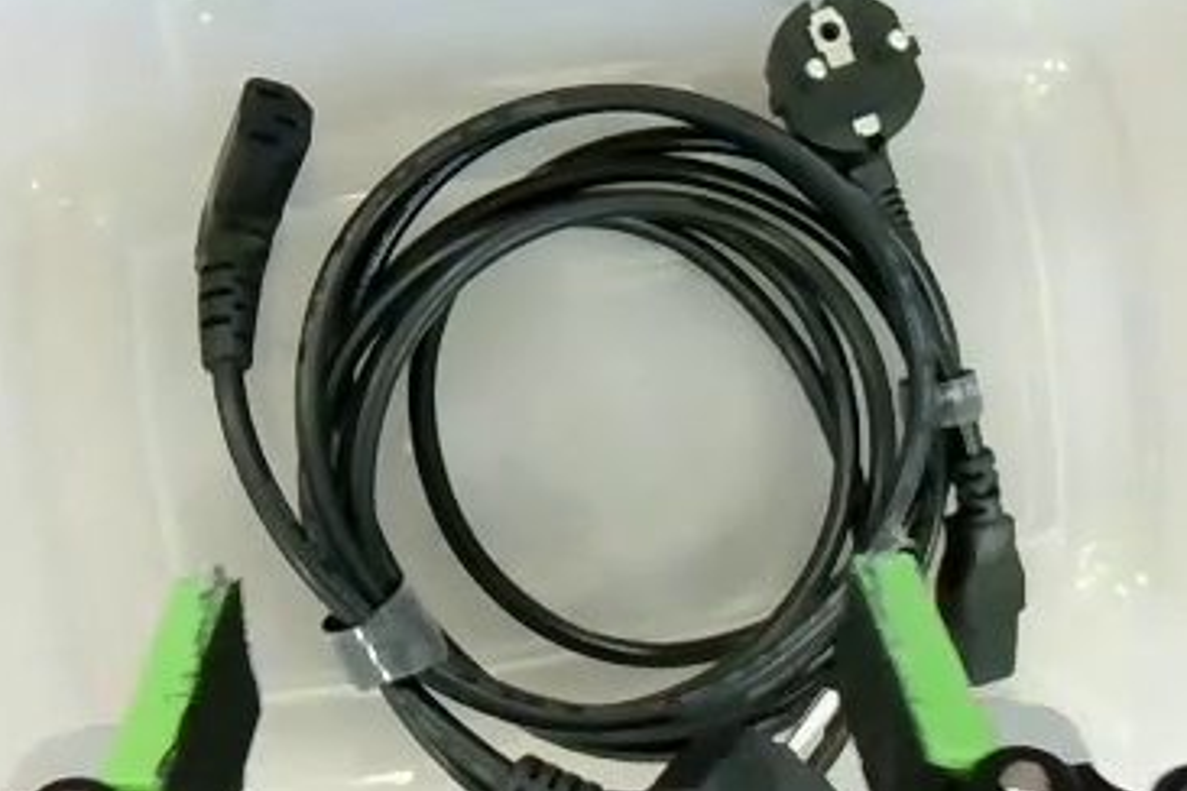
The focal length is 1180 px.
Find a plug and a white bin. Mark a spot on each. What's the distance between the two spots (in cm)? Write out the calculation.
Plug: at (844, 56), depth ≈ 26.6 cm
White bin: at (1159, 160), depth ≈ 29.0 cm
Difference in the image plane ≈ 9.9 cm
Depth difference = 29.0 - 26.6 = 2.4 cm
Straight-line distance = sqrt(difference in the image plane^2 + depth difference^2) = sqrt(9.9^2 + 2.4^2) = 10.2 cm
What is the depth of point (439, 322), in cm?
27.0
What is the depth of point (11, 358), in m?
0.258
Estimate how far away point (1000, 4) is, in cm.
28.7
